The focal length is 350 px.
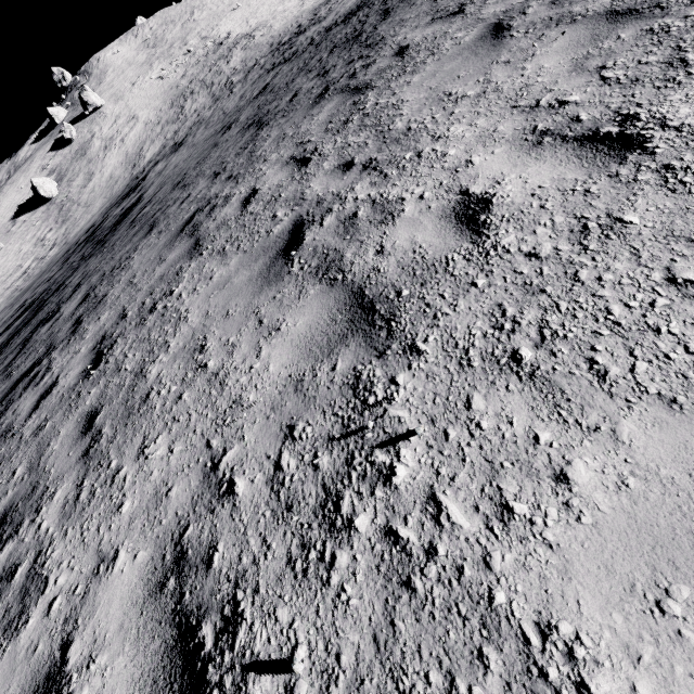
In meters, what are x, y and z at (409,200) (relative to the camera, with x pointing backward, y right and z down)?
(-3.21, 0.58, -1.36)

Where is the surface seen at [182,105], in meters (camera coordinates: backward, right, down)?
(-34.03, -16.11, -23.66)

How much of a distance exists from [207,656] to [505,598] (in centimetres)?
141

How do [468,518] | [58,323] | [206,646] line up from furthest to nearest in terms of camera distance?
[58,323] → [206,646] → [468,518]

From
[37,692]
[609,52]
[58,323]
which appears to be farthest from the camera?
[58,323]

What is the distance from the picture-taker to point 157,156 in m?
27.7

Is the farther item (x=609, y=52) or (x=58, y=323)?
(x=58, y=323)

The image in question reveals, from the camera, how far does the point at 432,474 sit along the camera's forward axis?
1.67 metres

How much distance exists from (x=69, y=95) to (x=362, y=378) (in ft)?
287

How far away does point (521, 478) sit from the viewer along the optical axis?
1.49 m

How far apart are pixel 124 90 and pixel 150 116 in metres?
15.5

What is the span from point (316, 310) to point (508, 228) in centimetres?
154

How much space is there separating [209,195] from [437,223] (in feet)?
20.2

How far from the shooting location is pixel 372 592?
4.89 feet

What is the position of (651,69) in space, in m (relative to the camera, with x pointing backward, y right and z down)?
(-2.79, 2.44, -2.23)

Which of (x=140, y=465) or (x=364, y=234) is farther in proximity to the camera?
(x=364, y=234)

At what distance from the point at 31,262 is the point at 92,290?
31.1 m

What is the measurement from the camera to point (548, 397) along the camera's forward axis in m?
1.63

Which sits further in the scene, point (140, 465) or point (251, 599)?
point (140, 465)

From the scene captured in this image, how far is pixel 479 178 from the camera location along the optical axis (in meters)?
2.92

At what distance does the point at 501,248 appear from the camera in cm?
233

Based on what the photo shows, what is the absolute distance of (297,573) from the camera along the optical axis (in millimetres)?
1683

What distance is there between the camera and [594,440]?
1.45 m
